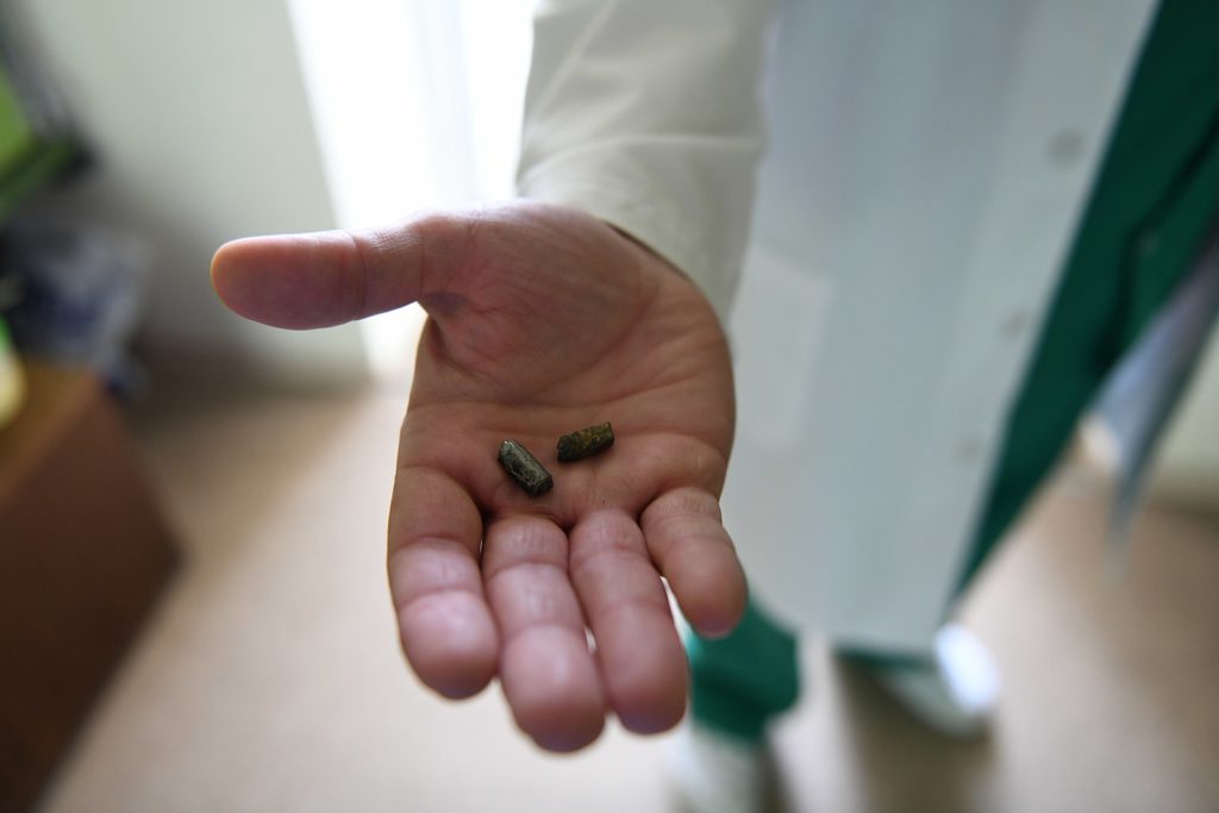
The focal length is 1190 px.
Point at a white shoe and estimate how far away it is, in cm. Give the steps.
Position in the image: (948, 683)
Endpoints: (871, 673), (999, 690)
Span in the image = sqrt((999 - 871)^2 + (690 - 673)^2) = 129 px
Actual span: about 17.0 cm
Distance = focal length * actual span / span in the image = 1190 * 17.0 / 129 = 156.8 cm
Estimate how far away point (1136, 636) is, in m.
1.703
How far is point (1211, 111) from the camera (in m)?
1.014
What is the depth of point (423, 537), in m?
0.677
